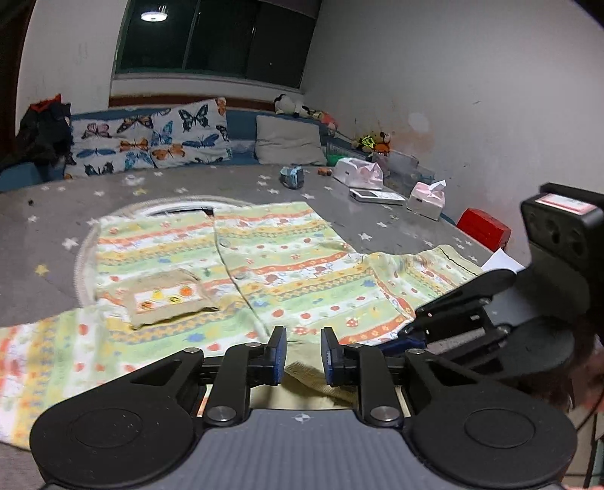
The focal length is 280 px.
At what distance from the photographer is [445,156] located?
1787 mm

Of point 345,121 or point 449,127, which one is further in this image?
point 345,121

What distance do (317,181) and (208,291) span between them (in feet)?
1.599

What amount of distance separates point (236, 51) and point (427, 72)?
1.908 metres

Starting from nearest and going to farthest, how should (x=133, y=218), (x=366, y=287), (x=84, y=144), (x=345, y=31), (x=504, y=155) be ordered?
(x=366, y=287) < (x=133, y=218) < (x=84, y=144) < (x=504, y=155) < (x=345, y=31)

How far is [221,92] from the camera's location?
7.276ft

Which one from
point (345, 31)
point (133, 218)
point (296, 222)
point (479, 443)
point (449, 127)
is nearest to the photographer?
point (479, 443)

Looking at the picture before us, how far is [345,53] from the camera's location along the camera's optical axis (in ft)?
7.372

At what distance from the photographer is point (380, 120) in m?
2.156

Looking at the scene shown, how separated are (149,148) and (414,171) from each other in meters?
1.849

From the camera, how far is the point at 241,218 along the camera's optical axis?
41.6 centimetres

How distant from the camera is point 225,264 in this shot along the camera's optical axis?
0.310 m

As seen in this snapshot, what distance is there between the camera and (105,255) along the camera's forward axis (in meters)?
0.267

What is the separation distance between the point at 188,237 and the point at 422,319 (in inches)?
11.50

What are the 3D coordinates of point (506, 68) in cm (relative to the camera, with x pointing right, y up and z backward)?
(140.8, 138.0, -120.1)

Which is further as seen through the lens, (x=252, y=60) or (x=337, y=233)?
(x=252, y=60)

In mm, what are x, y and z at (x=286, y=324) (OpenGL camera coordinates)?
(-16, -52, -241)

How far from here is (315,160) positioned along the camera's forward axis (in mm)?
2213

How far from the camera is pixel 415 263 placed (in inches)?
15.96

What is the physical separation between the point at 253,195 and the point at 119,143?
152.7 cm

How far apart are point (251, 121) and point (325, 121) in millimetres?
812

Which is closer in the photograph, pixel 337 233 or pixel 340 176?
pixel 337 233

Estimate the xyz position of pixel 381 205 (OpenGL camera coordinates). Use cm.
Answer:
(17.8, 14.2, -63.2)
